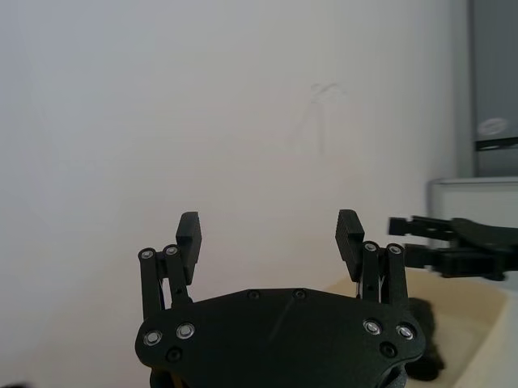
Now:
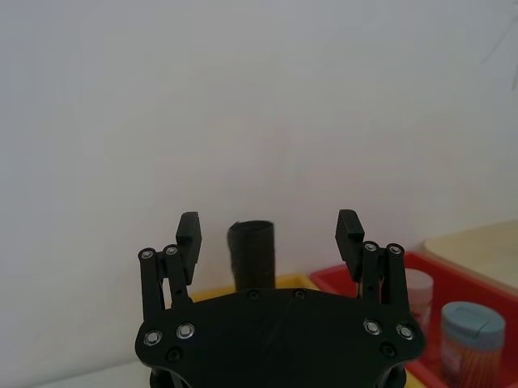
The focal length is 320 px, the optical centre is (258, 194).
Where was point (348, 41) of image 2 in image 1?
[159, 118]
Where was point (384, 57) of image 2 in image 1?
[204, 135]
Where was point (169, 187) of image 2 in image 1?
out of view
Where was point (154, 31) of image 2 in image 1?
out of view
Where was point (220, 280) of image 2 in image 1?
out of view
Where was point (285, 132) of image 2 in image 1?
[76, 230]
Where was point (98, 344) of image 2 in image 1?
out of view
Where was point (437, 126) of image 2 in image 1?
[268, 201]
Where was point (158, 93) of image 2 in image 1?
out of view
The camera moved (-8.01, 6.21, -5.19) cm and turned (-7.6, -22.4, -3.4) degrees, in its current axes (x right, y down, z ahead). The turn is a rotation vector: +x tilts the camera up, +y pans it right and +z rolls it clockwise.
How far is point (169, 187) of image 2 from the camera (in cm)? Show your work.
Same point in image 1: out of view, so can't triangulate
Depth by eye ≈ 35.9 cm
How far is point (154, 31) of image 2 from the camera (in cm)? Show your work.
Same point in image 1: out of view, so can't triangulate
Depth by eye ≈ 33.2 cm
